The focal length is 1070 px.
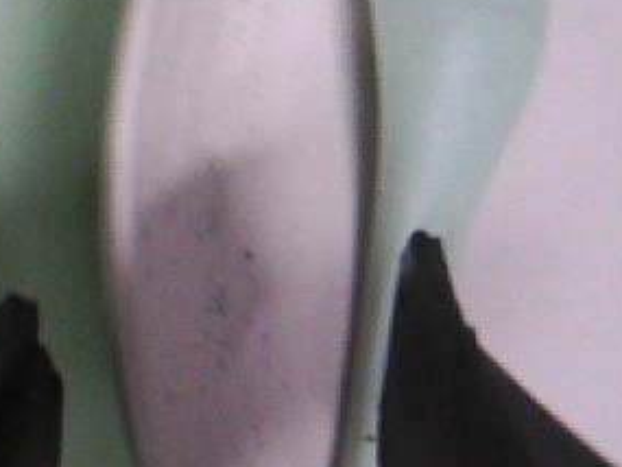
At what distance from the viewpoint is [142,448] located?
13.1 centimetres

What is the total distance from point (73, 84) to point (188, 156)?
0.72 inches

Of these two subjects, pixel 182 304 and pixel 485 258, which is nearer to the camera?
pixel 182 304

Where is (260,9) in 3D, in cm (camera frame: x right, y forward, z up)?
(-0.7, 14.9, 3.2)

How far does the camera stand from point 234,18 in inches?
5.71

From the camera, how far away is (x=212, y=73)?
143 millimetres

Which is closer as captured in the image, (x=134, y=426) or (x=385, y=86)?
(x=134, y=426)

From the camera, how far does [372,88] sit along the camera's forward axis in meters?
0.16

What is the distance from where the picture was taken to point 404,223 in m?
0.16

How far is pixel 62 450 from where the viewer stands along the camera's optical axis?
0.423 ft

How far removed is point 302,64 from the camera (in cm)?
15.5

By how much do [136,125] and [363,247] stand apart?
0.06 meters

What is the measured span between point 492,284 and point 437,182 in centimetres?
2.9

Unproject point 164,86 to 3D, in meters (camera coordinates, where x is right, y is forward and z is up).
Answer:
(-0.018, 0.127, 0.018)

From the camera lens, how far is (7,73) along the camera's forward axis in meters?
0.13

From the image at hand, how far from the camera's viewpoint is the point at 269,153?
15.4 centimetres

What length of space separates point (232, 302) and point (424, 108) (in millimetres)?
41

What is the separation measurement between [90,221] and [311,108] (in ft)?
0.12

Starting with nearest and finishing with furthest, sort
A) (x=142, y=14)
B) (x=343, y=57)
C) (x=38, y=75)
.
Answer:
(x=142, y=14), (x=38, y=75), (x=343, y=57)

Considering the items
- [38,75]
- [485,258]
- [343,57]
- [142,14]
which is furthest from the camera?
[485,258]

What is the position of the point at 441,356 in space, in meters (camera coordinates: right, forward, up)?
(0.013, 0.112, -0.013)

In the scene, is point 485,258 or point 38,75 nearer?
point 38,75

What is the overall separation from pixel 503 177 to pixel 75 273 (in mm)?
78
